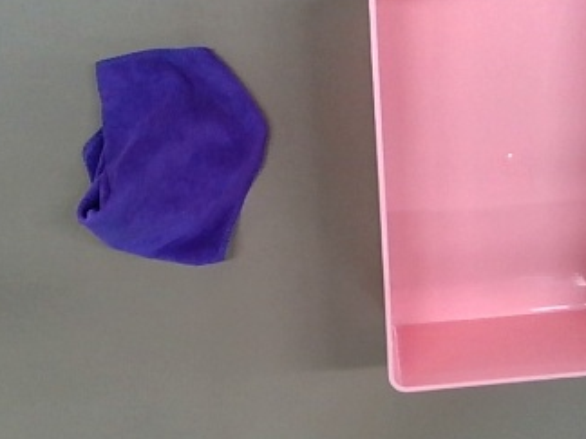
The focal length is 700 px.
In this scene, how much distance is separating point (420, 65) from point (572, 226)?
0.654ft

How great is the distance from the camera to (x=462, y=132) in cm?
58.3

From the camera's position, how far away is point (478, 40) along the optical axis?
56.0 centimetres

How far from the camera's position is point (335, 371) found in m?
0.653

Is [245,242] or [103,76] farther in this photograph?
[245,242]

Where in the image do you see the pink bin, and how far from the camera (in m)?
(519, 158), 0.588 m

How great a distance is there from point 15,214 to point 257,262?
0.210 m

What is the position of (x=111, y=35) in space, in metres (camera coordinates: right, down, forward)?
(-0.144, -0.147, 0.568)

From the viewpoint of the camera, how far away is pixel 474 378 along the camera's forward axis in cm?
54.5

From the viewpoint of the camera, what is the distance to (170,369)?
25.81 inches

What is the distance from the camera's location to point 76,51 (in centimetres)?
57.2

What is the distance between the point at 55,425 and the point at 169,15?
394 mm

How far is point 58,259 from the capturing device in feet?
2.050

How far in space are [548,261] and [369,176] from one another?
182 mm

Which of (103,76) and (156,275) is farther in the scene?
(156,275)

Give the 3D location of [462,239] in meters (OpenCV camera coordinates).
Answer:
(0.150, 0.017, 0.610)

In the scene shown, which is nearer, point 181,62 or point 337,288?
point 181,62

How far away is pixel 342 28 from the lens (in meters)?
0.562
